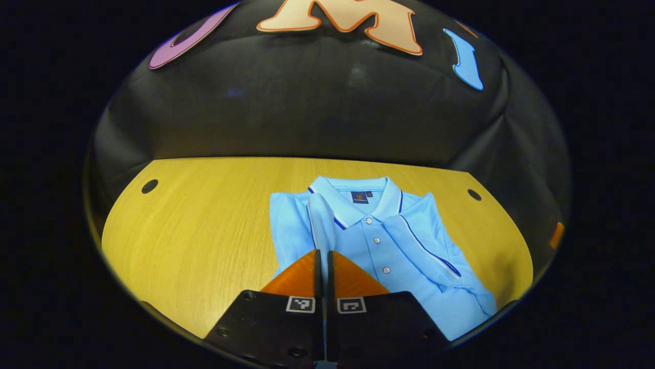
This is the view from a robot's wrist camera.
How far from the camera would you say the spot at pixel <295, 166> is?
31.2 cm.
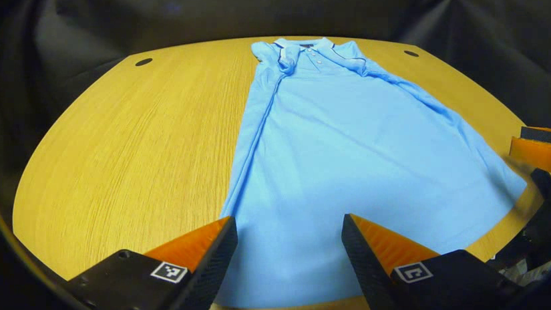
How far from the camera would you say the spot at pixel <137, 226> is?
16.6 cm.
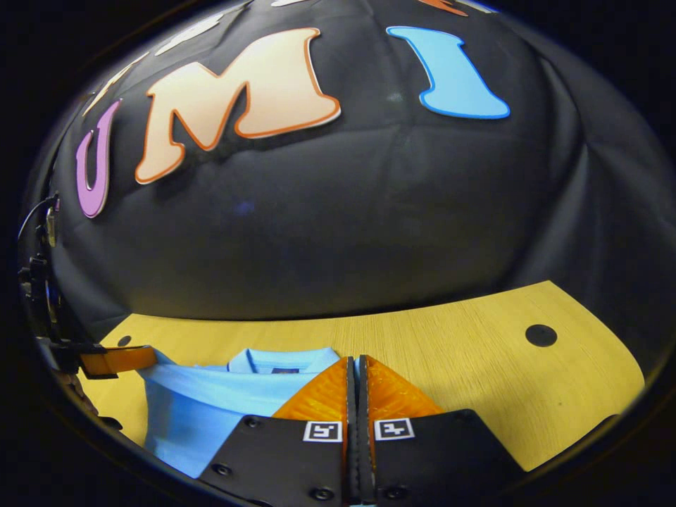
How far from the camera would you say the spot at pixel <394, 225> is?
29.8 cm.
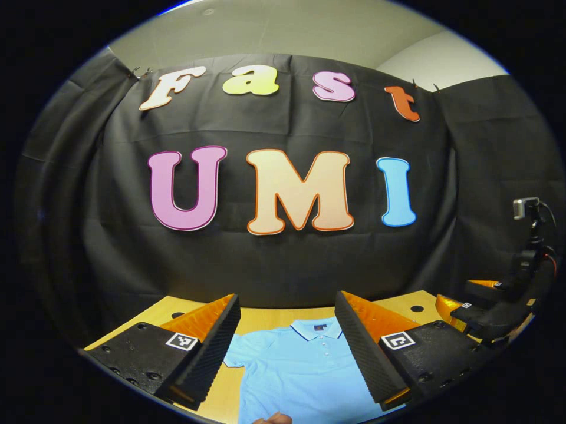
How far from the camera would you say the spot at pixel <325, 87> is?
61.7 cm.
